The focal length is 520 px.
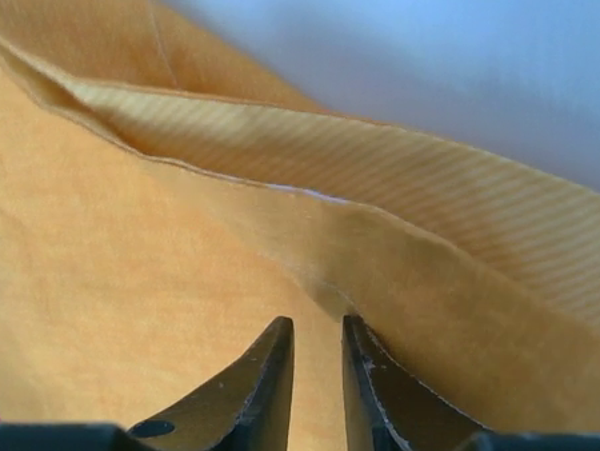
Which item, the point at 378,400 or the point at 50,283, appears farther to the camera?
the point at 50,283

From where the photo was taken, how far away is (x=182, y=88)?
0.161 m

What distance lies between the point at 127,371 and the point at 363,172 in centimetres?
17.0

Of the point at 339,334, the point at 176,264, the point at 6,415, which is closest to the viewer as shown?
the point at 339,334

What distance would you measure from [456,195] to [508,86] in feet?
0.088

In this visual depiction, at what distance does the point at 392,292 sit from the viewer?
0.134 meters

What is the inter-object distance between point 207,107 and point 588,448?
0.132 metres

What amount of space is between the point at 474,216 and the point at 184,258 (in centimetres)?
11.0

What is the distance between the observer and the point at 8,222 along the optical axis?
9.97 inches

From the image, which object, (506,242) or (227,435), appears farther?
(506,242)

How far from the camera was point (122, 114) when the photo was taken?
0.542 ft

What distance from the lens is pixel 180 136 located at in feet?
0.520

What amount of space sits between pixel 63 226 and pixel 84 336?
0.061m

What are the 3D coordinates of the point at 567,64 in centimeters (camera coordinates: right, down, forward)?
(5.4, -3.2, 10.3)

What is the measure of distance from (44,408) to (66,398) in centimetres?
2.9

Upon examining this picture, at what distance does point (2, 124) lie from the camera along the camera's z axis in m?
0.226

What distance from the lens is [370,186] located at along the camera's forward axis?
0.441ft

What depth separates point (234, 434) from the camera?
69mm

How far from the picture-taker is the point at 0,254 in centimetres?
27.0

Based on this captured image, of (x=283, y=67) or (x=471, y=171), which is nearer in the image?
(x=471, y=171)

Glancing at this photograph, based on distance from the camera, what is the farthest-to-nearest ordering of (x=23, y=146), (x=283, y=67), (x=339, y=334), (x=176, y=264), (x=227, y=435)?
(x=23, y=146) > (x=176, y=264) > (x=339, y=334) > (x=283, y=67) > (x=227, y=435)

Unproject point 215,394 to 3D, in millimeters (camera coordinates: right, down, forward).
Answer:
(-14, 29, 89)

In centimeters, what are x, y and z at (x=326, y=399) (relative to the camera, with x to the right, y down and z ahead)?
(0.9, 6.0, 17.7)
